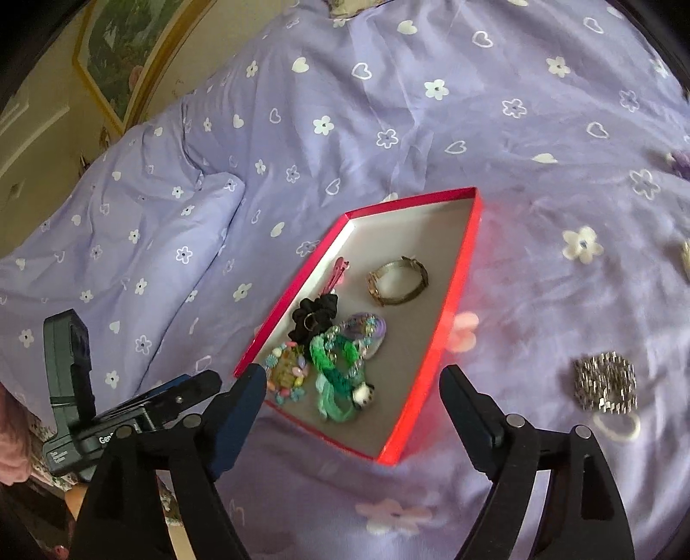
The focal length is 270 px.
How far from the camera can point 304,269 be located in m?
0.347

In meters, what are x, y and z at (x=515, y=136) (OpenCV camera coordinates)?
(0.242, -0.234, 0.284)

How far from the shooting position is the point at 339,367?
221 millimetres

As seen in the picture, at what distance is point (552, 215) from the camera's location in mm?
198

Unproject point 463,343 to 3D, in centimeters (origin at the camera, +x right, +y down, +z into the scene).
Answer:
(8.3, 3.6, 18.2)

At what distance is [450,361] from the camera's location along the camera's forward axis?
178 millimetres

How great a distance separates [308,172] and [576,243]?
0.509 m

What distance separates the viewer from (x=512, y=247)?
0.211 metres

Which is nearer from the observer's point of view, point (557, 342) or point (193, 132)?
point (557, 342)

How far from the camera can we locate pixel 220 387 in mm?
170

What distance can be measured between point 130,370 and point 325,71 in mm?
764

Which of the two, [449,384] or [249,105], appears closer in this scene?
[449,384]

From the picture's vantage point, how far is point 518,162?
0.258m

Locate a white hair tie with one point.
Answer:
[606, 384]

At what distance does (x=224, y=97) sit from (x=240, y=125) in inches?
4.06

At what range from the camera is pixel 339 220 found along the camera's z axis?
38.8 centimetres

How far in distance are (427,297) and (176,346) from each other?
0.488m
